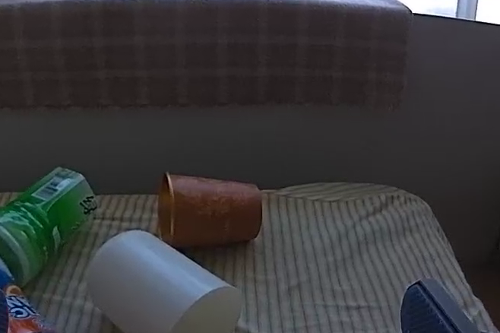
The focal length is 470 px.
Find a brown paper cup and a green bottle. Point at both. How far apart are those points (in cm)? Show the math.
Brown paper cup: at (199, 210), depth ~ 38.4 cm
Green bottle: at (39, 220), depth ~ 36.3 cm
Gap across the image ~ 13.1 cm
Depth gap = 38.4 - 36.3 = 2.1 cm
Total distance = sqrt(gap across the image**2 + depth gap**2) = sqrt(13.1**2 + 2.1**2) = 13.3 cm
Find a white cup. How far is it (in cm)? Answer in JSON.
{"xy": [169, 306], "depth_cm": 27.1}
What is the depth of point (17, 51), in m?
0.514
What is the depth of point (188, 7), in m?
0.511
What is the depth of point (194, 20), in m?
0.518
